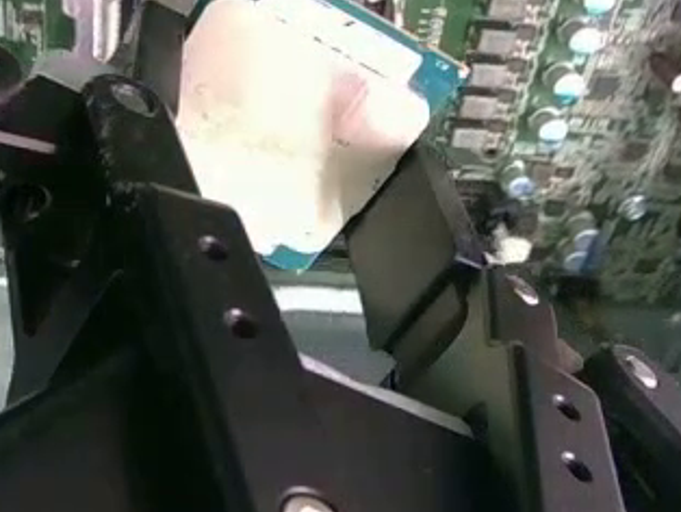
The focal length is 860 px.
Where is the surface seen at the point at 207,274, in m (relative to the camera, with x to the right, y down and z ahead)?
(-0.013, 0.002, 0.082)

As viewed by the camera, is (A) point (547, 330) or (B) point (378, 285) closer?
(A) point (547, 330)

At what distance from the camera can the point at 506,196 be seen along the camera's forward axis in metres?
0.270

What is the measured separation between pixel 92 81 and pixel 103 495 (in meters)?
0.061

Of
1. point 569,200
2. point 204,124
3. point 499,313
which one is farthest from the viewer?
point 569,200

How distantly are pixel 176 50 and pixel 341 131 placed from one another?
0.033m

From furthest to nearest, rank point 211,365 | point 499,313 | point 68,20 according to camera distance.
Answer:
point 68,20 → point 499,313 → point 211,365

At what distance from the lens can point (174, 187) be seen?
97 millimetres

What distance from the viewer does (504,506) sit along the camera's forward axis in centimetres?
8.8

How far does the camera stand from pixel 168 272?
80mm

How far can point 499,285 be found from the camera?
12.5cm

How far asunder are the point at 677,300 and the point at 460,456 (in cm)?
24.2

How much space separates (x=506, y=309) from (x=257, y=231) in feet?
0.185

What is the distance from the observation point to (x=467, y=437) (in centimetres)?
9.8

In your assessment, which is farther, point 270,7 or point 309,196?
point 309,196

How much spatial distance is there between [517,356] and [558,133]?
16.3cm

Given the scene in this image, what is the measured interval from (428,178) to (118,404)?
82 mm

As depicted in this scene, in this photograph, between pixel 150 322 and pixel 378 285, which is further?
pixel 378 285

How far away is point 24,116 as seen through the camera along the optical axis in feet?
0.341

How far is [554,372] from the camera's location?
10.7 cm

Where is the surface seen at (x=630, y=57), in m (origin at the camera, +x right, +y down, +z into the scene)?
(0.082, -0.057, 0.251)

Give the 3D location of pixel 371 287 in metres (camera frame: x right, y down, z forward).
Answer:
(0.005, 0.005, 0.148)

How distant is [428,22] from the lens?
0.237 meters
